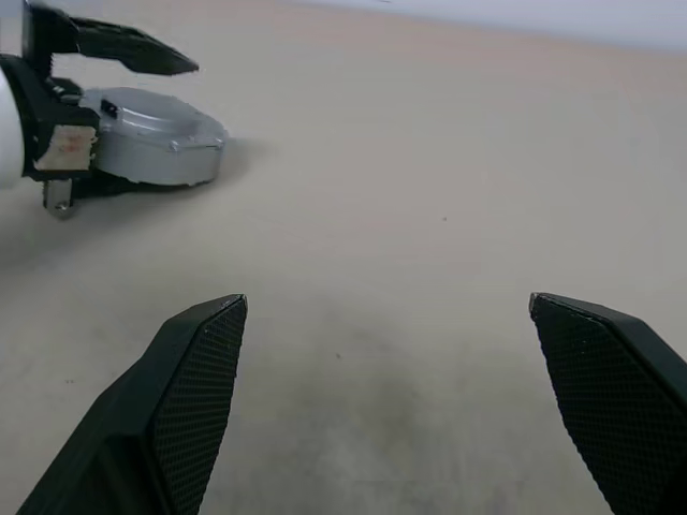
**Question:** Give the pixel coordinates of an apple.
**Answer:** This photo doesn't show any apple.

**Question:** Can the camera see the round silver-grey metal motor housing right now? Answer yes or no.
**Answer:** yes

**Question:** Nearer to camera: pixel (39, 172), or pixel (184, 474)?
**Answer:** pixel (184, 474)

